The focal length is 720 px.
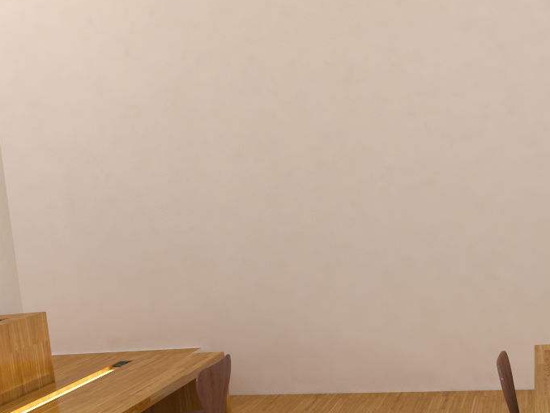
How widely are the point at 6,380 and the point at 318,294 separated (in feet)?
7.78

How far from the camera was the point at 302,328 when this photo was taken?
5.22 meters

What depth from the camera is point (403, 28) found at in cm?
488

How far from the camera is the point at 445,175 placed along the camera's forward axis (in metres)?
4.84

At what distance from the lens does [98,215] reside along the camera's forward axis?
574 cm

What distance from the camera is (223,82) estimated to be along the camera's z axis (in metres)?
5.32

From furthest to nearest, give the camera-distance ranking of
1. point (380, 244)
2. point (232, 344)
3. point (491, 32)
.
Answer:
point (232, 344) → point (380, 244) → point (491, 32)

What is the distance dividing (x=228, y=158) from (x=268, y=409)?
1.82 m

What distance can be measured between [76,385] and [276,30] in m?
2.84

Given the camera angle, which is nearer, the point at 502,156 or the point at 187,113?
the point at 502,156

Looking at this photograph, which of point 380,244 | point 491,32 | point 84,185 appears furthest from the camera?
point 84,185

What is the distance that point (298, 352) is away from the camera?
206 inches

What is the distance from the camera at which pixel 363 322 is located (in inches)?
199

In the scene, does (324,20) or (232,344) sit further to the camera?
(232,344)

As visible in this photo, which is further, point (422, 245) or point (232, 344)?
point (232, 344)

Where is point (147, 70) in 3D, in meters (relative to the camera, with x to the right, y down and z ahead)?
(-0.99, -1.06, 5.53)

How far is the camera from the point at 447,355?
16.0ft

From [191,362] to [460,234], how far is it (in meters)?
2.03

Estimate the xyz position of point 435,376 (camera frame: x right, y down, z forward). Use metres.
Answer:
(1.07, 1.14, 4.92)

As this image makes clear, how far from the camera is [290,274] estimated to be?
5225mm

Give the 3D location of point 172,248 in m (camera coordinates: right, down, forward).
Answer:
(-0.80, 0.32, 5.54)

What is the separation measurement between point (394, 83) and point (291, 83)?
725mm

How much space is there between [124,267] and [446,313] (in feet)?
8.17
